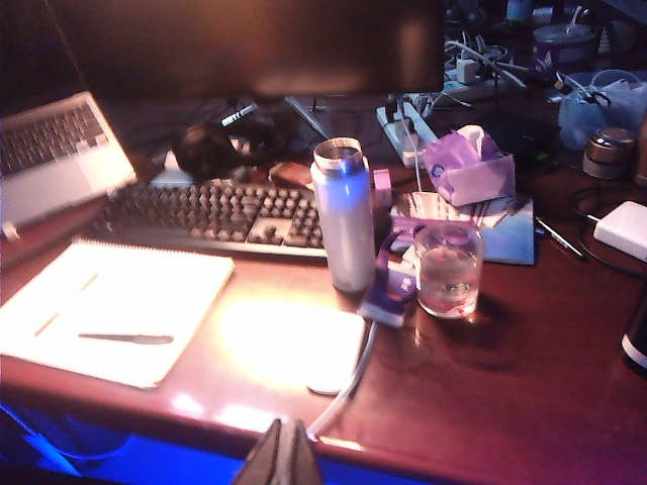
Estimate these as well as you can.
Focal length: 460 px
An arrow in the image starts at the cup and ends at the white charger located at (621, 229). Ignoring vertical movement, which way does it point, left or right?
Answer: right
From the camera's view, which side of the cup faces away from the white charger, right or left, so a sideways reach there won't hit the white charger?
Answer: left
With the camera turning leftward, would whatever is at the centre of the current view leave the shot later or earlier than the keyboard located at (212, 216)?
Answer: earlier
